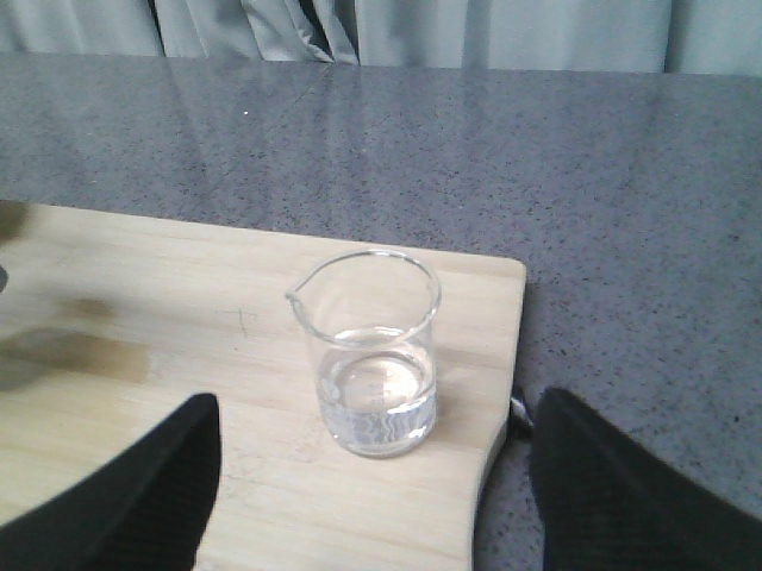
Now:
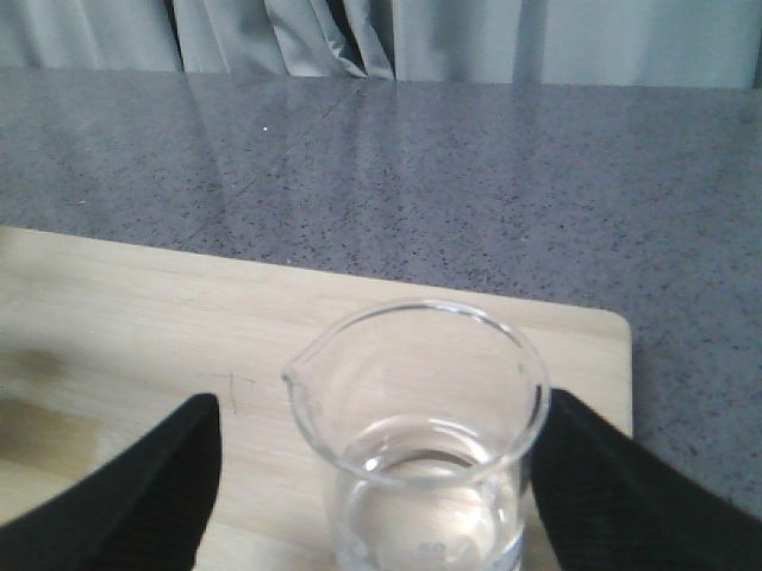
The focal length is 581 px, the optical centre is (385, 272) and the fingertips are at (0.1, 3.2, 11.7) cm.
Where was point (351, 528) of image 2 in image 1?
[330, 381]
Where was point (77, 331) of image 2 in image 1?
[117, 284]
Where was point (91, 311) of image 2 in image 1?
[124, 269]
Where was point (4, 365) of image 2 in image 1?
[66, 310]
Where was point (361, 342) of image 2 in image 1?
[334, 277]
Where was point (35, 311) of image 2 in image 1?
[80, 270]
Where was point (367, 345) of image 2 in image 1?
[338, 279]
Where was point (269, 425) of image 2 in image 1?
[270, 343]
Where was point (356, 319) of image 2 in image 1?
[330, 261]
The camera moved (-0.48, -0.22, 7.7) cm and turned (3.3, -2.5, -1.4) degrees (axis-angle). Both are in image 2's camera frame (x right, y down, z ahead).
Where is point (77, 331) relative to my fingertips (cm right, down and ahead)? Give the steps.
In image 1: (117, 284)
Lens distortion: small
Corrected for the turn = (117, 284) rotated by (-3.3, 2.5, 1.4) degrees = (146, 311)
Disparity in x = 146 − 77 = 69 px
Pixels from centre = 146 − 385 = -239 px
Depth = (focal length × move right − pixels from centre × move ahead) / disparity = (581 × (-0.48) − (-239) × 7.7) / 69 = (-278.88 − (-1840.3)) / 69 = 1561.42 / 69 = 22.6 cm
Right of the camera ≈ -11.8 cm
Down from the camera ≈ 2.2 cm
Offset = (right, down, depth) − fingertips = (-11.8, 2.2, 22.6) − (0.1, 3.2, 11.7) = (-11.9, -1.0, 10.9) cm
Between the fingers? no
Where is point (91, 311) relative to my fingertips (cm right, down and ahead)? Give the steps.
In image 1: (124, 269)
Lens distortion: small
Corrected for the turn = (124, 269) rotated by (-3.3, 2.5, 1.4) degrees = (153, 296)
Disparity in x = 153 − 91 = 62 px
Pixels from centre = 153 − 385 = -232 px
Depth = (focal length × move right − pixels from centre × move ahead) / disparity = (581 × (-0.48) − (-232) × 7.7) / 62 = (-278.88 − (-1786.4)) / 62 = 1507.52 / 62 = 24.3 cm
Right of the camera ≈ -12.2 cm
Down from the camera ≈ 1.6 cm
Offset = (right, down, depth) − fingertips = (-12.2, 1.6, 24.3) − (0.1, 3.2, 11.7) = (-12.3, -1.6, 12.6) cm
Between the fingers? no
